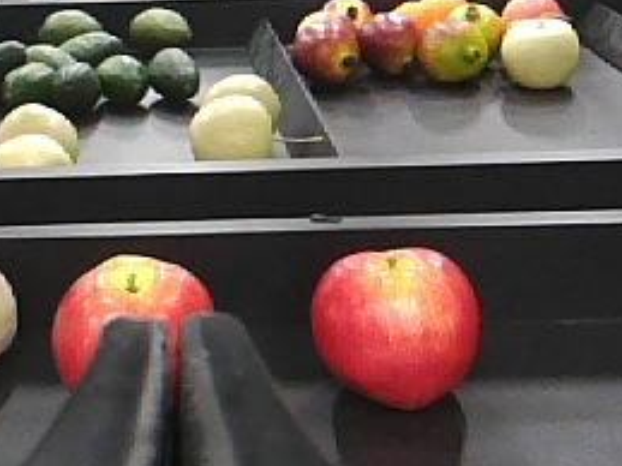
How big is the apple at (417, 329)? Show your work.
Physical size ≈ 9.7 cm
Opposite edges: (313, 329), (481, 329)
Size in the image = 481 - 313 = 168 px
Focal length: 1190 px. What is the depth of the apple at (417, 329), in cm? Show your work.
Distance = focal length × physical size / size in the image = 1190 × 9.7 / 168 = 68.7 cm
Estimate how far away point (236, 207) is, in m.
0.91
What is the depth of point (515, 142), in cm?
116.3
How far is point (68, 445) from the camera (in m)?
0.09
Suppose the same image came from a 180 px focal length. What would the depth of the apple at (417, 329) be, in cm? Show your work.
Distance = focal length × physical size / size in the image = 180 × 9.7 / 168 = 10.4 cm
